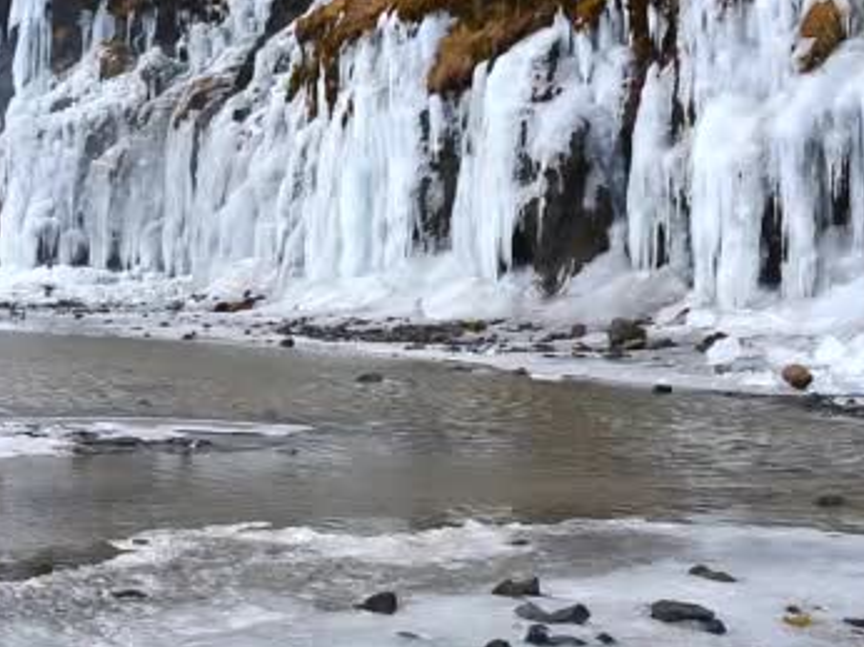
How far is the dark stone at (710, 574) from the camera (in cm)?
814.1
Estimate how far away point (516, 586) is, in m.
7.73
